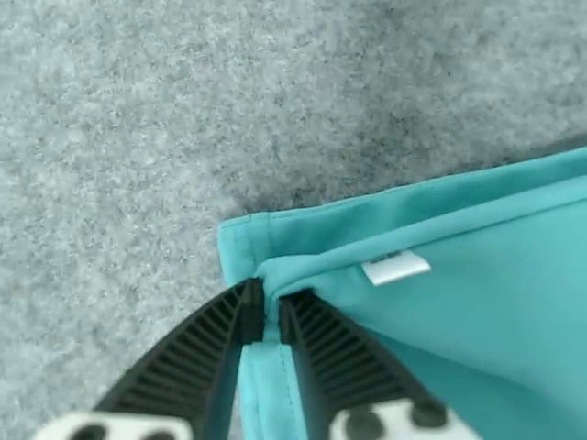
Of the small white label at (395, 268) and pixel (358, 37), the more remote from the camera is pixel (358, 37).
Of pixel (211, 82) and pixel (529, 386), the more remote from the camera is pixel (211, 82).
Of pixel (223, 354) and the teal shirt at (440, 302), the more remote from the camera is the teal shirt at (440, 302).
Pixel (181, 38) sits 154 mm from the camera.
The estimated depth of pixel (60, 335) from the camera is 156 mm.
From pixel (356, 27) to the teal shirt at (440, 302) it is 97 mm.
